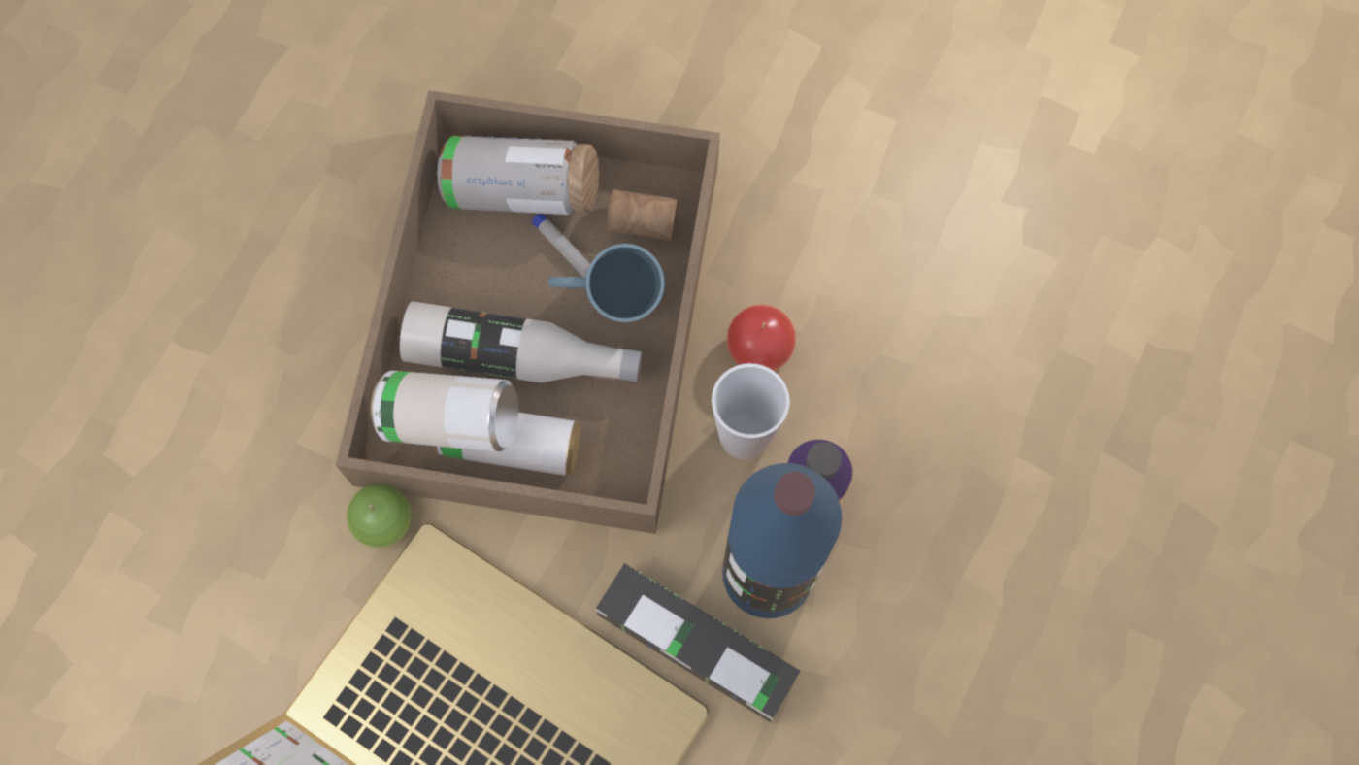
Between the bottle at pixel column 779, row 539 and the box at pixel column 697, row 642, what's the distance? Roughly is fine. Don't use digits.
=> twenty-four centimetres
What is the distance between the camera and the cylinder at pixel column 642, row 215? Roughly is fine. Don't use digits.
=> one hundred forty-three centimetres
Can you tell me whether the spot at column 818, row 507 or the spot at column 1290, row 291 is closer to the camera?
=> the spot at column 818, row 507
How much distance separates the camera from the bottle at pixel column 779, row 539? Roughly is fine. Don't use digits.
=> one hundred ten centimetres
Could you estimate how far the marker at pixel column 561, row 244 is from the camera? Roughly is fine. Don't use digits.
=> one hundred forty-five centimetres
What is the Euclidean distance between the spot at column 613, row 595 and the cylinder at pixel column 642, row 215? Roughly is fine. Don't use digits.
=> thirty-nine centimetres
